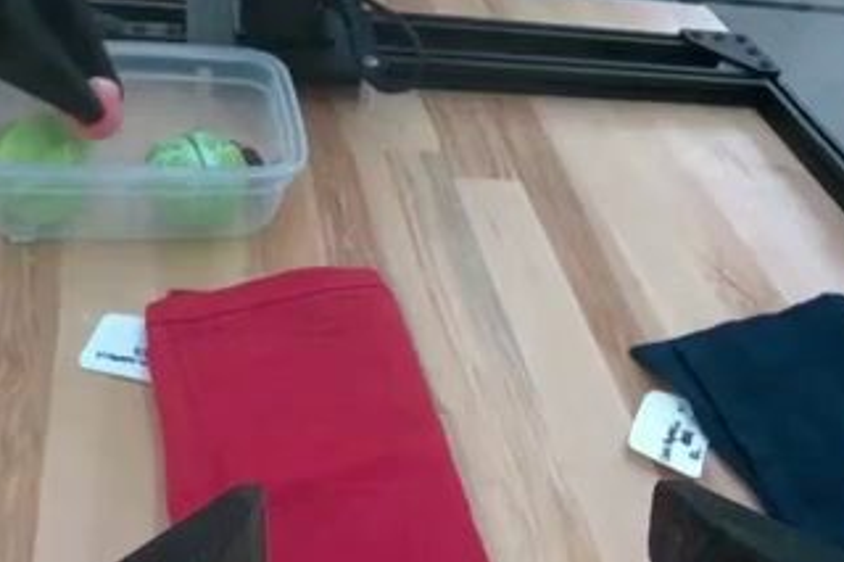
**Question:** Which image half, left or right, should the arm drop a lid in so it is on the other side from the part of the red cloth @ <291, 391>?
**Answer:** Right

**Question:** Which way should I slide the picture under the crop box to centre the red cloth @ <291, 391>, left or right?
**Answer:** Right

